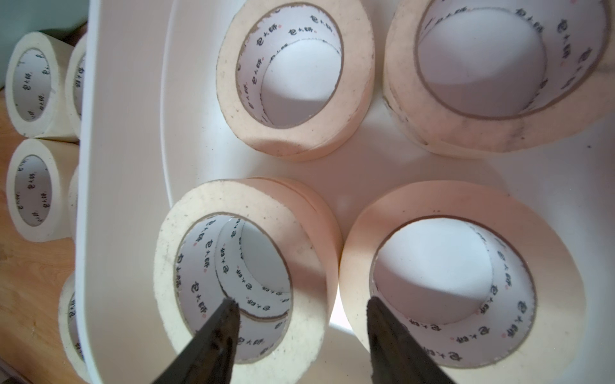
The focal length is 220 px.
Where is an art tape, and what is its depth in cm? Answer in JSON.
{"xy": [526, 322], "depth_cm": 9.1}
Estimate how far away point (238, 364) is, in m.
0.069
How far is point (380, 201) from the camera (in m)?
0.113
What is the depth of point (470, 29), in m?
0.125
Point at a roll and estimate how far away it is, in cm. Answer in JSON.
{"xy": [336, 23], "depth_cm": 12.0}
